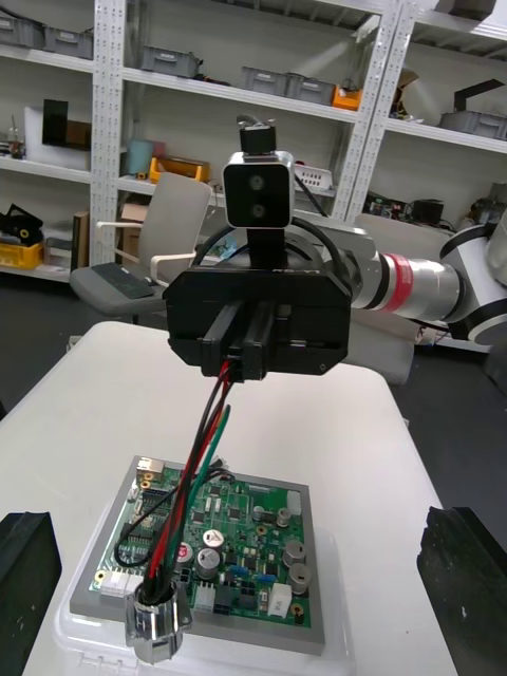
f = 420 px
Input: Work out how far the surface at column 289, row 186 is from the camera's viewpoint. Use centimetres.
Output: 24.9 centimetres
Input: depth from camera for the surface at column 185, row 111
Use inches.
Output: 101.4 inches
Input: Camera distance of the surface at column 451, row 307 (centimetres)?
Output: 42.5 centimetres
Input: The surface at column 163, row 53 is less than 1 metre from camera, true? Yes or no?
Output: No
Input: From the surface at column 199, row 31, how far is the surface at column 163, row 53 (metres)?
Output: 0.392 metres
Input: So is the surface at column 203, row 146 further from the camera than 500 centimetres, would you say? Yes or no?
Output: No
